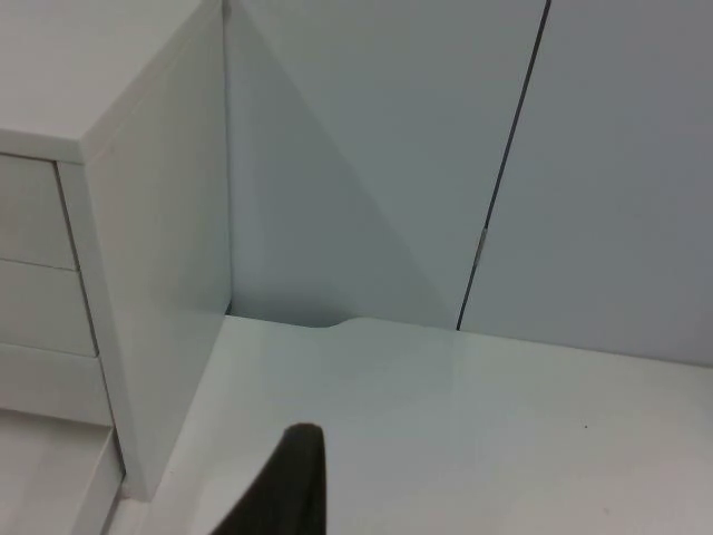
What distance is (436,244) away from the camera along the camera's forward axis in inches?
26.93

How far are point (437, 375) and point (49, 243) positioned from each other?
16.70 inches

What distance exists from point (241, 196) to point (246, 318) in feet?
0.54

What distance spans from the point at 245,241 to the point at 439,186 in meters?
0.21

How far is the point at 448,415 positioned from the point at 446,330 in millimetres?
120

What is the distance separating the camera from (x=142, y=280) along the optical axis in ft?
1.50

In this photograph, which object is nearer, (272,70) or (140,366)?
(140,366)

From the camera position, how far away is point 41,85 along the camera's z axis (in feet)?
1.25

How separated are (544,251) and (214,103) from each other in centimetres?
34.4

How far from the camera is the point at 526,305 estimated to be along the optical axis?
0.72 metres

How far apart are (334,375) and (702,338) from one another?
0.40m

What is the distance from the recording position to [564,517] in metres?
0.59

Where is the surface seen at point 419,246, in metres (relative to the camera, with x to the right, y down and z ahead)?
(0.065, -0.041, 0.687)

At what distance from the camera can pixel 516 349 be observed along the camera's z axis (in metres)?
0.74

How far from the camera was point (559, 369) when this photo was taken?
0.73m

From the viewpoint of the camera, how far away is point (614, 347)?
0.75m

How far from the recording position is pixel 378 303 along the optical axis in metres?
0.74

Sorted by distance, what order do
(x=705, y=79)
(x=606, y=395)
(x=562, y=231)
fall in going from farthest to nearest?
(x=606, y=395) → (x=562, y=231) → (x=705, y=79)

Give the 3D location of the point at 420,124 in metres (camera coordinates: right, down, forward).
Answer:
(0.058, -0.144, 0.599)

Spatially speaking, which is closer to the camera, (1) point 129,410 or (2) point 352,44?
(1) point 129,410

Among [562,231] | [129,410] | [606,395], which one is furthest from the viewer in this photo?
[606,395]

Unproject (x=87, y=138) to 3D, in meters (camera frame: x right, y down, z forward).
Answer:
(-0.136, -0.076, 0.348)

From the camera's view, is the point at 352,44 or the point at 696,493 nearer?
the point at 352,44
